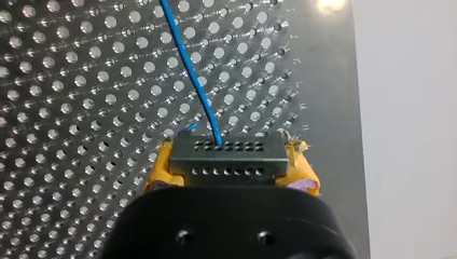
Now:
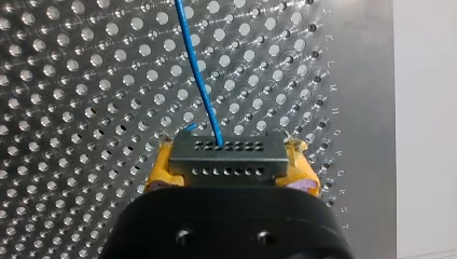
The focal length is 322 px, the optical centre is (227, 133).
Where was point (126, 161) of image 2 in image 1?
[109, 176]
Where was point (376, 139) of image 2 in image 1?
[344, 153]
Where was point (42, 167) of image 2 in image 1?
[28, 183]
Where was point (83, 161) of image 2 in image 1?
[67, 176]
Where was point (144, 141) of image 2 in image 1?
[126, 157]
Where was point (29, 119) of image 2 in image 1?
[16, 136]
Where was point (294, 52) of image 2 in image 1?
[266, 73]
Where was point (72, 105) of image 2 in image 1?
[57, 123]
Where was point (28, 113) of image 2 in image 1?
[15, 131]
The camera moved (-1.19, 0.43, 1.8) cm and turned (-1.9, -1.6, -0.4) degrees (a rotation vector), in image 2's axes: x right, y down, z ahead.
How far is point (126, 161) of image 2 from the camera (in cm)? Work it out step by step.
In image 1: (109, 176)
Lens distortion: small
Corrected for the turn = (109, 176) rotated by (1.9, 1.6, 0.4) degrees = (119, 164)
Parallax in x = 119 − 126 = -7 px, too small to triangulate
Estimated depth ≈ 29.3 cm
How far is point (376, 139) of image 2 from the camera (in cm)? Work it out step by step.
In image 1: (344, 153)
Lens distortion: small
Corrected for the turn = (344, 153) rotated by (1.9, 1.6, 0.4) degrees = (354, 143)
Parallax in x = 354 − 376 = -22 px
Pixels from centre = 354 − 227 = 127 px
Depth = (focal length × move right − pixels from centre × move ahead) / parallax = (322 × (-1.19) − 127 × 1.8) / (-22) = (-383.18 − 228.6) / (-22) = -611.78 / (-22) = 27.8 cm
